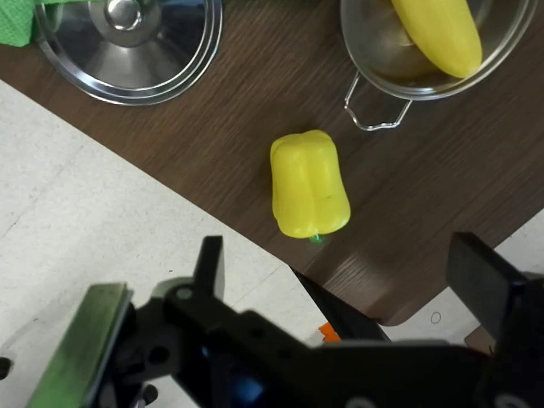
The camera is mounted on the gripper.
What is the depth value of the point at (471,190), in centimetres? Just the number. 30.2
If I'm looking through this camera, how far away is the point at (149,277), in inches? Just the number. 44.8
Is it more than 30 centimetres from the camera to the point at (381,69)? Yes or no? no
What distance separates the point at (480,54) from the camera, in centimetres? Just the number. 21.5
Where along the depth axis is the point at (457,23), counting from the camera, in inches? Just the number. 8.2
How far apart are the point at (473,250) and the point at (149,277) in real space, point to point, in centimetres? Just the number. 109.1
